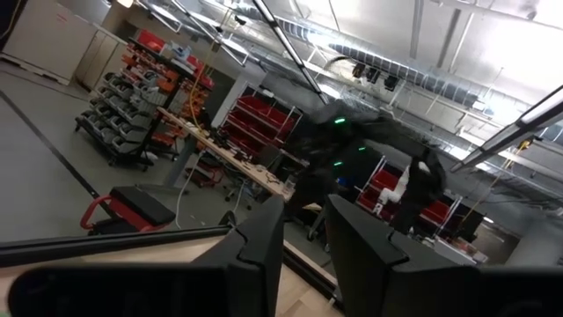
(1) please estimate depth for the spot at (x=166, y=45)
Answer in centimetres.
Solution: 330.4
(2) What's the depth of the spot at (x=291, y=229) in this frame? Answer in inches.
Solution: 160.3
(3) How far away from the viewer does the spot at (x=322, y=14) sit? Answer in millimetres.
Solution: 3720
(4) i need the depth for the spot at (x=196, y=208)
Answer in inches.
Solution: 122.8
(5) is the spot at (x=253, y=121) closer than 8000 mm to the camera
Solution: yes
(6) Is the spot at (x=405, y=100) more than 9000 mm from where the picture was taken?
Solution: no
